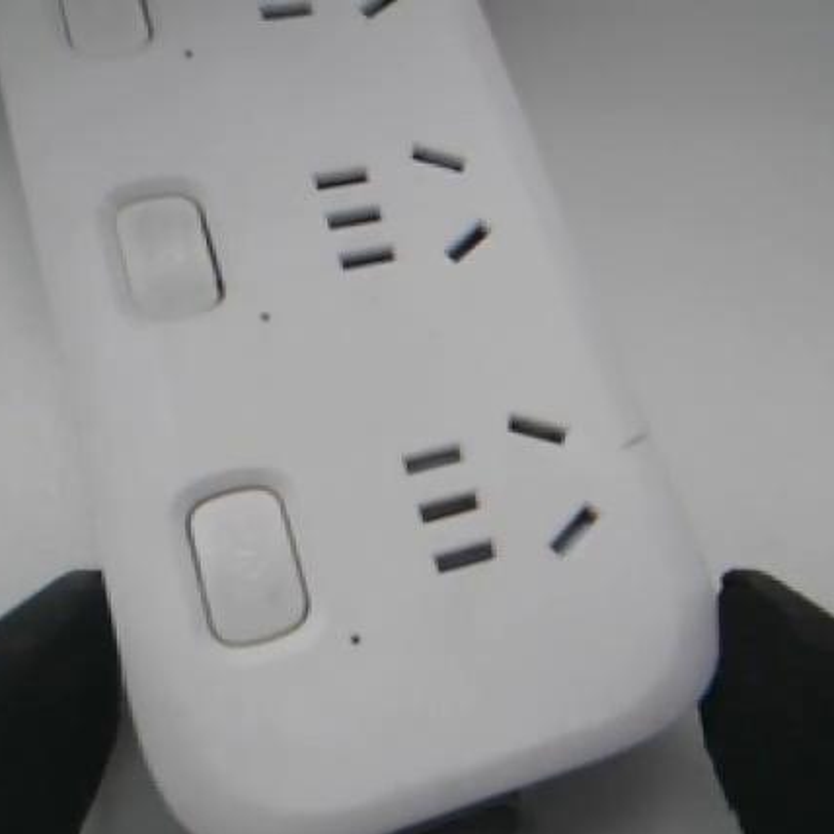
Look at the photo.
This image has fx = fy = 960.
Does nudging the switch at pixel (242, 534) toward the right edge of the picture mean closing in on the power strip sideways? yes
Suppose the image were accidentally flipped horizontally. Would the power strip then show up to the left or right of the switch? left
